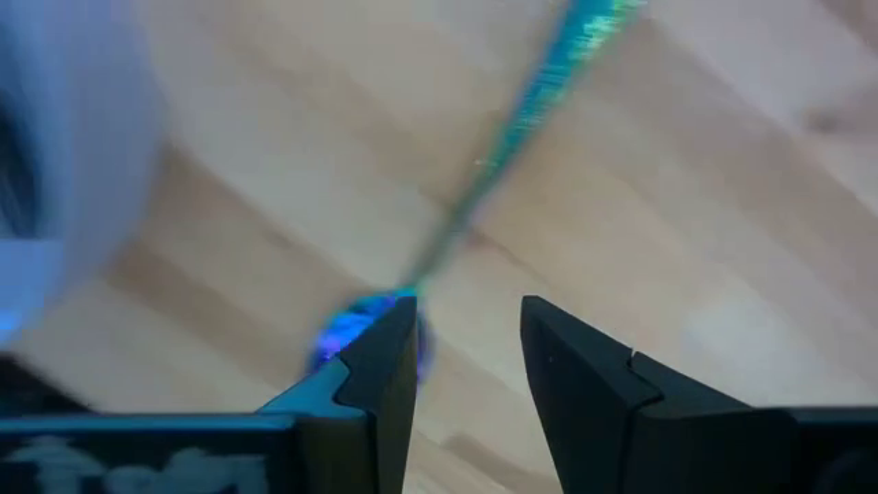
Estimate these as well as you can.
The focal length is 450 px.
The Euclidean distance from the gripper fingertips to the teal handle near (x=549, y=74) is 9 centimetres.
